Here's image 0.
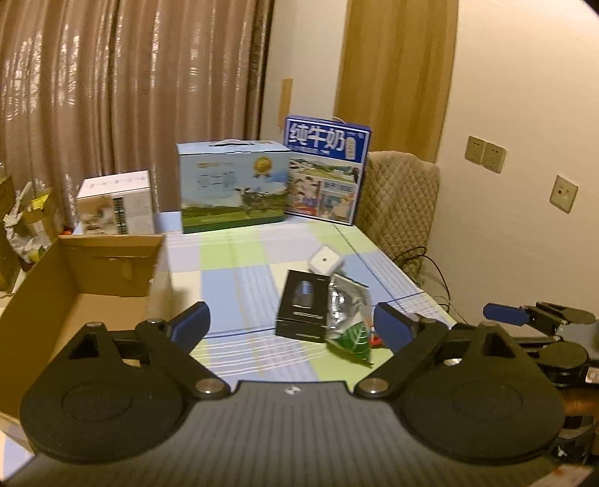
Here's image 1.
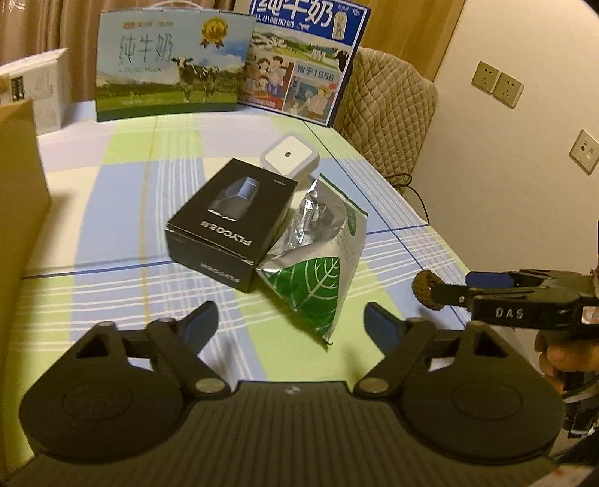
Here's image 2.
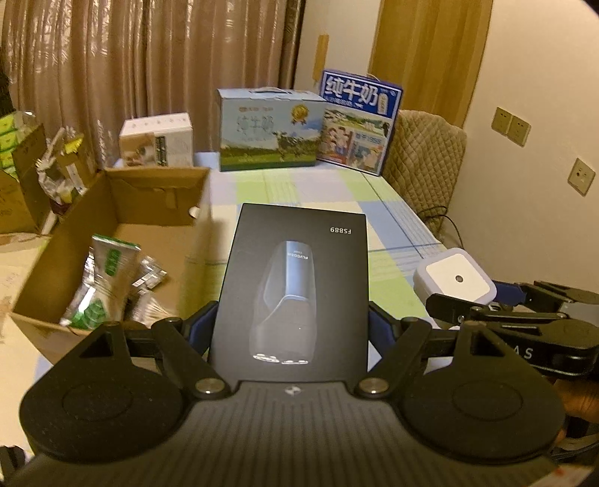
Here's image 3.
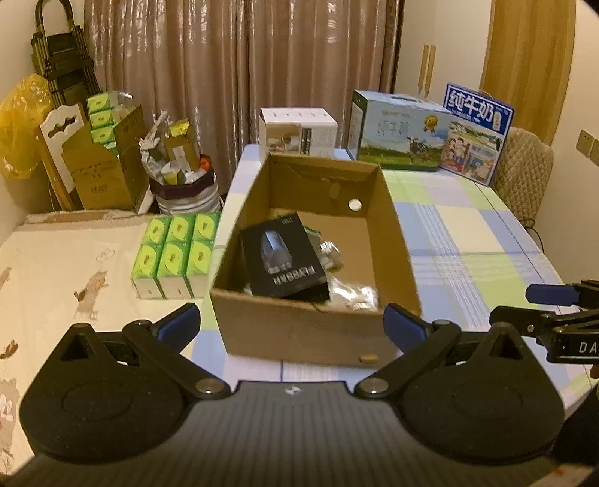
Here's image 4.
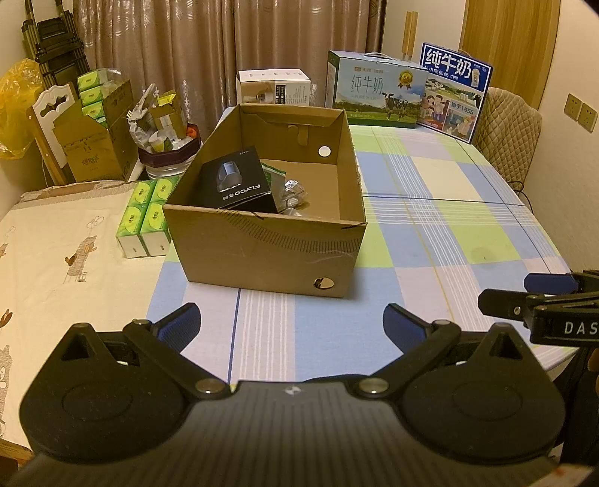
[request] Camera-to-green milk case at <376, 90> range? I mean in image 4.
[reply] Around 26 inches.
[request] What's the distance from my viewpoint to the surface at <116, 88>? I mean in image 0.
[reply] Around 42 inches.
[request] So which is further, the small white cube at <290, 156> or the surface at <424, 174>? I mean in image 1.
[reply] The surface at <424, 174>.
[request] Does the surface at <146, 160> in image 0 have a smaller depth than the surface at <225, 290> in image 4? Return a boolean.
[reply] False
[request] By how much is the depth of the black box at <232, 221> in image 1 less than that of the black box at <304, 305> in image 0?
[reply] 8 inches.
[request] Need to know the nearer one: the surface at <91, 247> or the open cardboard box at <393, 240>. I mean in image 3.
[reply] The open cardboard box at <393, 240>.
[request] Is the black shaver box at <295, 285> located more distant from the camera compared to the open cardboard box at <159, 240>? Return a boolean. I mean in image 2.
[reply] False
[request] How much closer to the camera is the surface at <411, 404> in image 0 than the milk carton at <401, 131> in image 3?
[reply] 25 inches.
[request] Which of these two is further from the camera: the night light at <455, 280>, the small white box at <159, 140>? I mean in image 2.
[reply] The small white box.
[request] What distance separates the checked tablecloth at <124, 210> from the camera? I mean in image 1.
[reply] Around 10 inches.
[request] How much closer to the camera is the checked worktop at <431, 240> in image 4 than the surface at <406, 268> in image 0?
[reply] 26 inches.
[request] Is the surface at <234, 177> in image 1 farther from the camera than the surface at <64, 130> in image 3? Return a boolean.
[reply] False
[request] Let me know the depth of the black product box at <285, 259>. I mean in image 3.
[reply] Around 12 inches.
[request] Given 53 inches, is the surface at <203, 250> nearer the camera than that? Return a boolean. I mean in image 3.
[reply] True
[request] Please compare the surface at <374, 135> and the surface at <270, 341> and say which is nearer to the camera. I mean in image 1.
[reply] The surface at <270, 341>.
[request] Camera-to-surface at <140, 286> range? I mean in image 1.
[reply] Around 8 inches.
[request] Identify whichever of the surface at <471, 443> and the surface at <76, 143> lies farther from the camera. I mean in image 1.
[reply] The surface at <76, 143>.
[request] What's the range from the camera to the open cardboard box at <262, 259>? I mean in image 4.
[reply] Around 12 inches.
